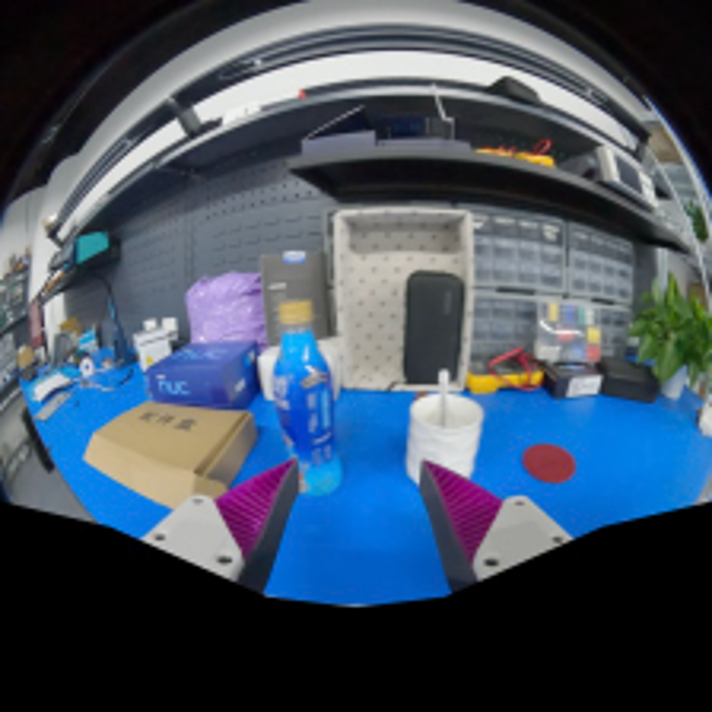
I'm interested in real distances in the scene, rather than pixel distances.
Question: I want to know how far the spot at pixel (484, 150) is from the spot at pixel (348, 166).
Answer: Looks like 28.0 centimetres.

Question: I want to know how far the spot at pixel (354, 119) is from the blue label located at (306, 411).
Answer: Looks like 56.8 centimetres.

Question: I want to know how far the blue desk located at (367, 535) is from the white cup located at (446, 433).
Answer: Looks like 13.2 centimetres.

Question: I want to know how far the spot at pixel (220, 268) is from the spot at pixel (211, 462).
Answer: Looks like 74.3 centimetres.

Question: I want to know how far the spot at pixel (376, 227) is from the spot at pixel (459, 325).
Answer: Looks like 25.7 centimetres.

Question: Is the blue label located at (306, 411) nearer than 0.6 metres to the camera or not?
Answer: yes

